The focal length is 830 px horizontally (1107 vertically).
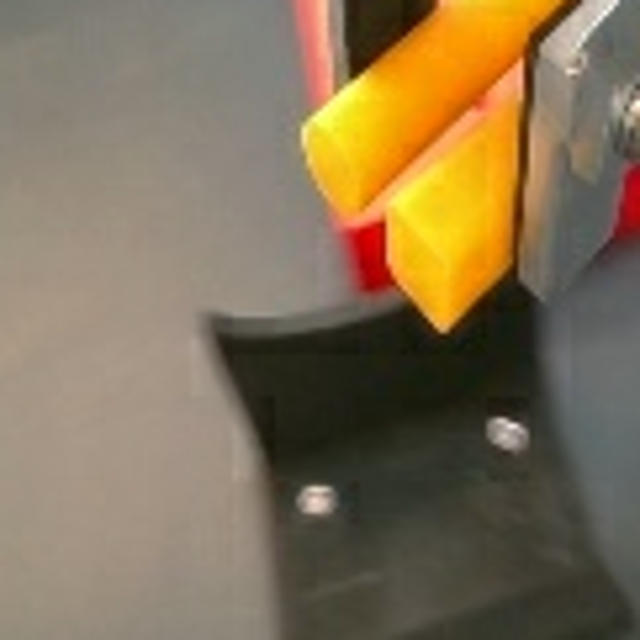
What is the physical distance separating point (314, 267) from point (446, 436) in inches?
3.86

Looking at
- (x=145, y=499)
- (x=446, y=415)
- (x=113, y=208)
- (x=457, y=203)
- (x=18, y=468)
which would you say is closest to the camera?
(x=457, y=203)

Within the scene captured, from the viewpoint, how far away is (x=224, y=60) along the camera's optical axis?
46.8cm

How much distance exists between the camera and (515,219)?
12.7cm

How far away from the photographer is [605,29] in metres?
0.101

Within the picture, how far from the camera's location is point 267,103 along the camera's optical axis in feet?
1.460

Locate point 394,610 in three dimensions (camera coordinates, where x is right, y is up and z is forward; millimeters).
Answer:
(27, -79, 299)

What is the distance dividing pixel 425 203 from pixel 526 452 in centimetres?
20.3

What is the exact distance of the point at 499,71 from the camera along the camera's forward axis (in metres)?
0.147

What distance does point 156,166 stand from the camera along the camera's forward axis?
442 mm

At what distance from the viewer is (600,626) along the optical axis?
24.9 cm

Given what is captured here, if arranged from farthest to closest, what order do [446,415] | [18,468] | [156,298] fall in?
1. [156,298]
2. [18,468]
3. [446,415]

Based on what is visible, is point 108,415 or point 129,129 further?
point 129,129

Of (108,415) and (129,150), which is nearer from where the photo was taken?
(108,415)

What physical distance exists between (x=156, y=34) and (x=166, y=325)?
16.2 cm

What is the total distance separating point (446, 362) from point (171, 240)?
16.0cm

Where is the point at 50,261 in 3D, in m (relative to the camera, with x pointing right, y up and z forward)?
(-0.132, 0.022, 0.428)

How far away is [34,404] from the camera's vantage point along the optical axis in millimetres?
390

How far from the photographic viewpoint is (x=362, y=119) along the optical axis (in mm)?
133

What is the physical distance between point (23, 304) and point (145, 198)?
0.069 metres

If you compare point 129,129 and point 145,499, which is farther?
point 129,129

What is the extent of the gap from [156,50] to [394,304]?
24.9 cm

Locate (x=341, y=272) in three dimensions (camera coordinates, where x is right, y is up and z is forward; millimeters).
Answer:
(11, 17, 383)
